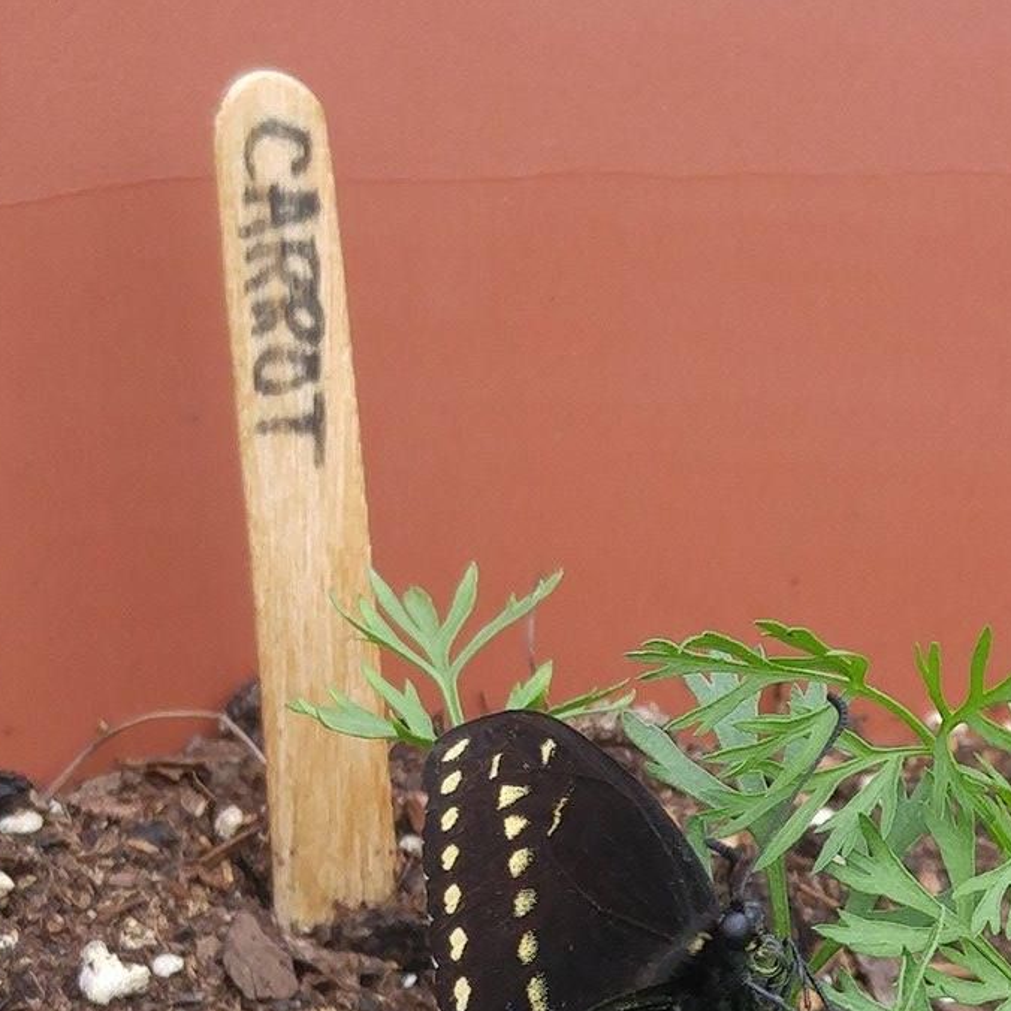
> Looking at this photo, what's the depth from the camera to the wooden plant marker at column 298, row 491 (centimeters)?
43.2 centimeters.
